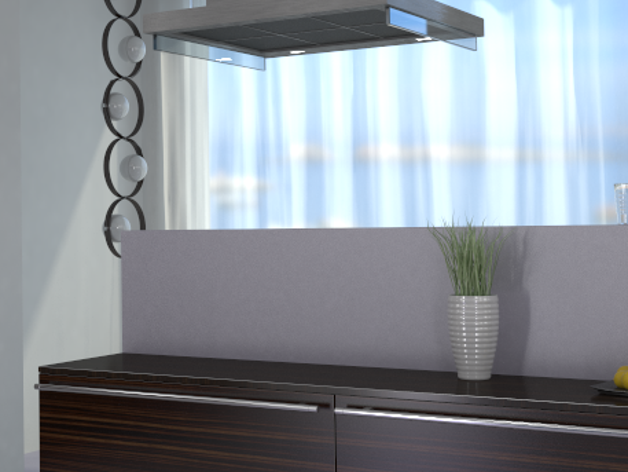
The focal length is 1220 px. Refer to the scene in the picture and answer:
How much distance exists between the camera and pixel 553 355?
3708 millimetres

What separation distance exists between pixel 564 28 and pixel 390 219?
4.72 ft

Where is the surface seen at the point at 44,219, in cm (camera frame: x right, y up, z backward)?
(-161, 10, -717)

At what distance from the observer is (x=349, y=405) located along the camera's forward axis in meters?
3.49

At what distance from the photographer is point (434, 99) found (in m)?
7.02

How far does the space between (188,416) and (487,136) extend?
11.9 feet

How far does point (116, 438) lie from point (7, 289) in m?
1.97

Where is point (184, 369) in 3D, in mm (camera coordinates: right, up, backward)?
(-416, -429, -3924)

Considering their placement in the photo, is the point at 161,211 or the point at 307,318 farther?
the point at 161,211

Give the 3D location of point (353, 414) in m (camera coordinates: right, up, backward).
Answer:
(0.11, -0.49, -3.43)

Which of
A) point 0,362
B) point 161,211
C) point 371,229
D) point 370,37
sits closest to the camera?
point 371,229

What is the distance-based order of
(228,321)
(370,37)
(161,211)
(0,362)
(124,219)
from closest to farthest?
(228,321) → (370,37) → (0,362) → (124,219) → (161,211)

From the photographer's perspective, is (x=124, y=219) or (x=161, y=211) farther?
(x=161, y=211)

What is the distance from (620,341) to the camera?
11.9 feet

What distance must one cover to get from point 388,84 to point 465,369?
3.70 meters

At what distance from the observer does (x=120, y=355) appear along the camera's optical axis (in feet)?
14.2

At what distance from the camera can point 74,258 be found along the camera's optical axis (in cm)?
742

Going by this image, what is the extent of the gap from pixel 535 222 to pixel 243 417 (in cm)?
348

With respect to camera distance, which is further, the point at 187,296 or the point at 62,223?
the point at 62,223

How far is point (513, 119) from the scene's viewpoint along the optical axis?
6.77 m

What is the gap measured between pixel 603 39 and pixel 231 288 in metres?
3.24

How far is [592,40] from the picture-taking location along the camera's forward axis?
6.63 meters

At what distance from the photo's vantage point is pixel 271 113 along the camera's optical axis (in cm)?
752
